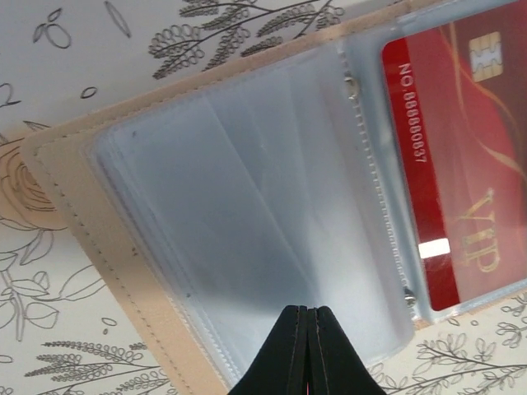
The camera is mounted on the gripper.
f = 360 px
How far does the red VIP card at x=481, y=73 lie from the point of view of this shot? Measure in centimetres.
That's 9.2 cm.
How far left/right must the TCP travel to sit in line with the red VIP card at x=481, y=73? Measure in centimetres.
Probably 4.5 cm right.
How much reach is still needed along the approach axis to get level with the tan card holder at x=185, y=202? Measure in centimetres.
0.7 cm or so.
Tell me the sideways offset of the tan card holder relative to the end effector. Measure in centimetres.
3.1 cm left to line up with the tan card holder.
